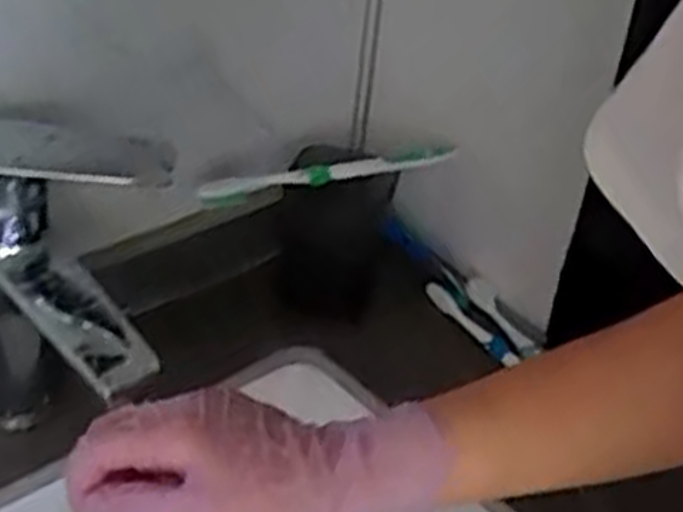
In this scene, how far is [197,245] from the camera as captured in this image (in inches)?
28.18

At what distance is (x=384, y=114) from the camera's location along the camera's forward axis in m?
0.76

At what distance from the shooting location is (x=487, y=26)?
2.520 feet

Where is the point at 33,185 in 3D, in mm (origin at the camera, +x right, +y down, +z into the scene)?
(-147, -34, 517)

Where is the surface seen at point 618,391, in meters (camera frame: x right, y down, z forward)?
(0.115, 0.056, 0.441)

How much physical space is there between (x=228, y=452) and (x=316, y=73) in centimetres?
37.7

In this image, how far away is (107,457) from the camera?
0.44 metres

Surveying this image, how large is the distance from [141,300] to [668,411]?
0.37 meters

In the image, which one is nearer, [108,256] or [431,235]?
[108,256]

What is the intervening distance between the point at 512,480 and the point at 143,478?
6.03 inches

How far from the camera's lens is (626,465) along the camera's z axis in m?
0.45

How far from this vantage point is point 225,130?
0.72m

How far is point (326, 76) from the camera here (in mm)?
756

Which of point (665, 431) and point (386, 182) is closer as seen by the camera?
point (665, 431)

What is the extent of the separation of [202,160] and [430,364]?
0.751ft

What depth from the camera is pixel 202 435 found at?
0.44 meters

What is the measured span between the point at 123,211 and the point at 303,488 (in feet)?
1.02

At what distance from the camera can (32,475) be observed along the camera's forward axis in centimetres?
58.9

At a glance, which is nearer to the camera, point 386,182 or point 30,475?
point 30,475

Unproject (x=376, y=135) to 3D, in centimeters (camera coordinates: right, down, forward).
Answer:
(2.5, -8.7, 77.3)

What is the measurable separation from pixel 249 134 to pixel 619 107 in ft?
1.31

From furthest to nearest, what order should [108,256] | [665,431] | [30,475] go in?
[108,256]
[30,475]
[665,431]

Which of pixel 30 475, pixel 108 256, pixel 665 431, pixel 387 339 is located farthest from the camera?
pixel 387 339
